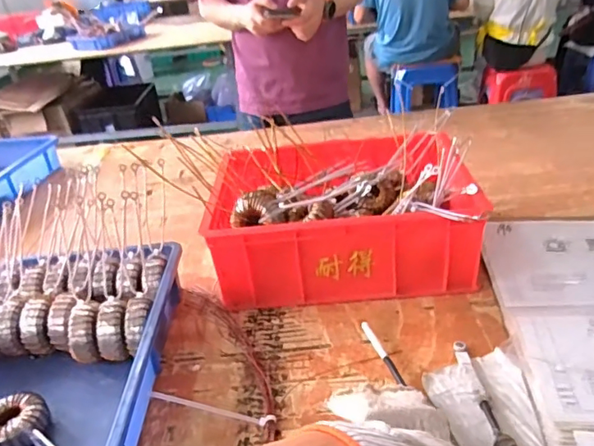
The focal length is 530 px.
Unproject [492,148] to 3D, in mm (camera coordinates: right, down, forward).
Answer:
(433, -164, 1168)

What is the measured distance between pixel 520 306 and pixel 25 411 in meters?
0.646

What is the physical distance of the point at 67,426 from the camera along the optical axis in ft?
2.085

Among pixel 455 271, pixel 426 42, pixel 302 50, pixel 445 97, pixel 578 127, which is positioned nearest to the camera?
pixel 455 271

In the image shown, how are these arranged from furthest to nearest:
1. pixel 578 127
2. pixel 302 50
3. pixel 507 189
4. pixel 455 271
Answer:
pixel 302 50, pixel 578 127, pixel 507 189, pixel 455 271

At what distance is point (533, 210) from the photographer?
960mm

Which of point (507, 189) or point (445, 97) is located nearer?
point (507, 189)

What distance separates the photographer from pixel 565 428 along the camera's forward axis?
1.764 feet

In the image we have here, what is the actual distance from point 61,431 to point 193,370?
16.8cm

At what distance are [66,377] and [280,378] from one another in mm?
295

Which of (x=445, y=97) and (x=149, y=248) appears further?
(x=445, y=97)

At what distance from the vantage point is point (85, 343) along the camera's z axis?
695mm

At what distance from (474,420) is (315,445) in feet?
1.210

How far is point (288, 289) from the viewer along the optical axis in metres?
0.781

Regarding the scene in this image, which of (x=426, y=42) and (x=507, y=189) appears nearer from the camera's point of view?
(x=507, y=189)

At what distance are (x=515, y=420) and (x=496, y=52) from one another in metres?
2.314

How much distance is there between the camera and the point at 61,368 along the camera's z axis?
2.395 feet

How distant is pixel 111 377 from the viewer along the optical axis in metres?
0.708

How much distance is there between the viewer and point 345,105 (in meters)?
1.586

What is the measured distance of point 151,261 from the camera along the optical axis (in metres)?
0.794

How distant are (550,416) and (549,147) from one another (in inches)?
29.52

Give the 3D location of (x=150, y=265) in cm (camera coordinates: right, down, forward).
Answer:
(-21.7, 6.3, 78.1)

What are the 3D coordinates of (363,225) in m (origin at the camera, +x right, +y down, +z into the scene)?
(0.092, 0.003, 0.729)
